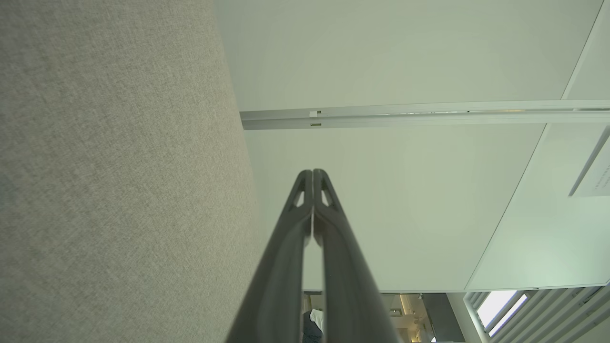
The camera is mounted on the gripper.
(1) Determine whether the point at x=540, y=159 is positioned farther from the camera than the point at x=77, y=329.
A: Yes B: No
Solution: A
(2) What's the distance to the point at x=181, y=128 from the camera position?
A: 22.8 centimeters B: 101.9 centimeters C: 10.8 centimeters D: 48.2 centimeters
Solution: A
(3) Tell me how far into the scene the point at x=183, y=91 sits, measured from the camera.
A: 36.4 centimeters B: 23.1 centimeters
Solution: B
(4) What's the depth of the point at x=518, y=52 in this frame?
A: 58.5 centimeters B: 38.5 centimeters C: 25.4 centimeters
Solution: A
(5) From the camera, how far is the point at x=468, y=248?
A: 24.2 centimeters B: 12.0 centimeters C: 98.0 centimeters D: 48.7 centimeters
Solution: C
(6) What distance separates the point at x=540, y=159 from the point at x=493, y=69?
A: 19.1 centimeters B: 39.3 centimeters
Solution: B
(7) The point at x=493, y=69 is how far from the camera?
A: 178.1 centimeters B: 61.3 centimeters C: 104.5 centimeters
Solution: B
(8) What distance separates the point at x=181, y=128 from the point at x=468, y=248?
A: 62.9 centimeters B: 119.0 centimeters
Solution: B
